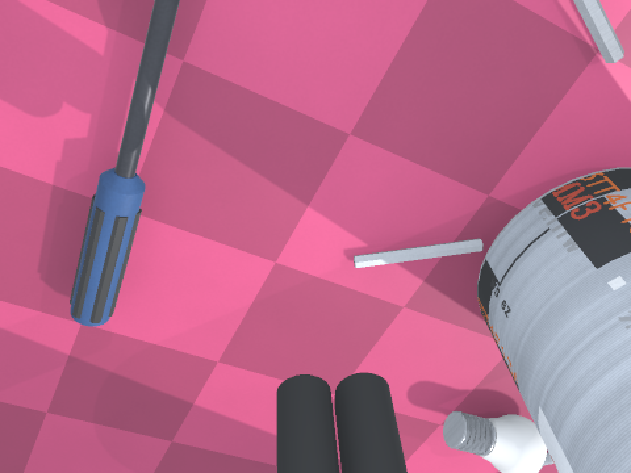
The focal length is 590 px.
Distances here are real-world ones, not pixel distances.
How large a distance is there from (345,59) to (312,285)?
0.073m

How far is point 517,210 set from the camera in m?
0.179

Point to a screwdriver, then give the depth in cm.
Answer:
[120, 188], 14.9 cm

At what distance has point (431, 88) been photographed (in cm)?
15.4

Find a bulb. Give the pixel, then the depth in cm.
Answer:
(497, 440), 21.7 cm

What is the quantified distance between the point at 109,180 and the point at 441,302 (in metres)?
0.113

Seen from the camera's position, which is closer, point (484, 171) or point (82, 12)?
point (82, 12)

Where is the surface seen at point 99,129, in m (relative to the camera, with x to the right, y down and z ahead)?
(-0.056, -0.028, 0.152)

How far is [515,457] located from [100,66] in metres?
0.192

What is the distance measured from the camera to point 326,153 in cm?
16.2

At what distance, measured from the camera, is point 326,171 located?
165mm

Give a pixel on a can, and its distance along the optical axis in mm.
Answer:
(613, 321), 133 mm

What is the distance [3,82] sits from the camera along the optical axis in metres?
0.142

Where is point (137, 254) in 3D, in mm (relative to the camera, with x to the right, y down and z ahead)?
(-54, 5, 175)

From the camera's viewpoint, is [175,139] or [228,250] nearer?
[175,139]

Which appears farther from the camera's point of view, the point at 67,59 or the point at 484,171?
the point at 484,171

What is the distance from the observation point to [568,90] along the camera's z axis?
15.8 centimetres

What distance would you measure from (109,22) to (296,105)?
4.9 cm

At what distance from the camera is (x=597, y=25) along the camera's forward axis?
145 mm

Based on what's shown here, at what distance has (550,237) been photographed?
160mm
